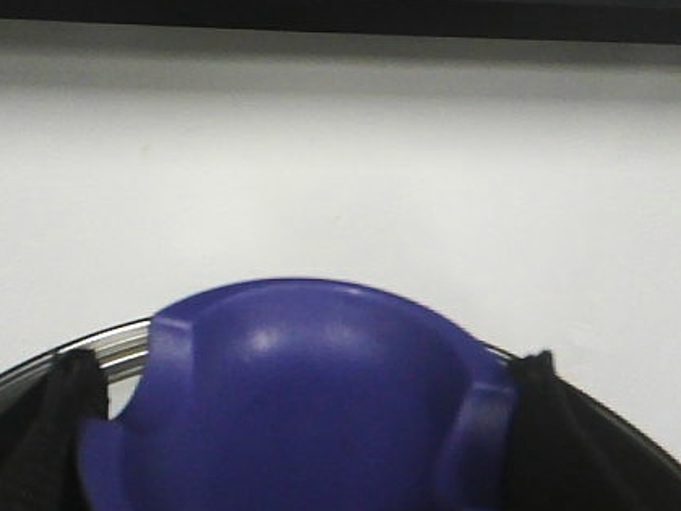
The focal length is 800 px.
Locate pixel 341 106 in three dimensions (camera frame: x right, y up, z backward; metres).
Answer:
(0.001, 0.076, -0.403)

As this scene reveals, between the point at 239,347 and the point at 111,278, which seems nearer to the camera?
the point at 239,347

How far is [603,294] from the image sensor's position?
0.492 m

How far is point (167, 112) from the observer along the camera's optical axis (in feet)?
1.257

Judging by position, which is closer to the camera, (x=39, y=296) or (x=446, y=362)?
(x=446, y=362)

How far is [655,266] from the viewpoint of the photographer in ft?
1.609

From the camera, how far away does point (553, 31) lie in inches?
13.64

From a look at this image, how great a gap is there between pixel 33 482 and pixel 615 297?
45.5 centimetres

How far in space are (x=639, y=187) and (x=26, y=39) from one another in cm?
33.7

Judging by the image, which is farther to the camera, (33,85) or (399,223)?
(399,223)

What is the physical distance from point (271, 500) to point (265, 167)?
306 mm

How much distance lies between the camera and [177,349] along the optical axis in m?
0.122

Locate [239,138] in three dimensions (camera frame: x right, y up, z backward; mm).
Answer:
(-51, 59, -398)

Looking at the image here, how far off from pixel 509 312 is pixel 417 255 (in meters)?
0.073

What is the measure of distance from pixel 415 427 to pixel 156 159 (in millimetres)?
299

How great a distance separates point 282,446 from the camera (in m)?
0.121

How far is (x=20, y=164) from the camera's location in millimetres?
377

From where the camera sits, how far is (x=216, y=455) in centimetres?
11.7

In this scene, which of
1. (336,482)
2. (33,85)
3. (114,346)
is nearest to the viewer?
(336,482)

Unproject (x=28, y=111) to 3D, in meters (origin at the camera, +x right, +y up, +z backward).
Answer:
(-0.147, 0.068, -0.367)

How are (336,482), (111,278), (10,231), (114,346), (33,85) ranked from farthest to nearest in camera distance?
(111,278), (10,231), (33,85), (114,346), (336,482)

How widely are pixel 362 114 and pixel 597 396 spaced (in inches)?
9.88

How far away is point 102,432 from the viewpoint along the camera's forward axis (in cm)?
10.5
